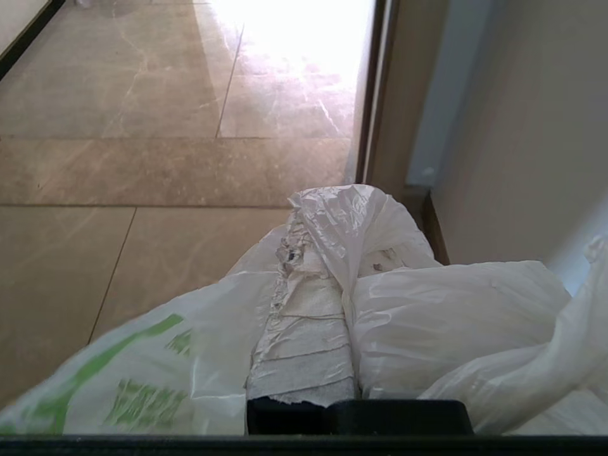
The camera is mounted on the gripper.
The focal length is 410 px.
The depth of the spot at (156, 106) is 1.214 m.
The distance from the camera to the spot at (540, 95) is 0.474 m.
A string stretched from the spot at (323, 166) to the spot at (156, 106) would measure 0.557 m.
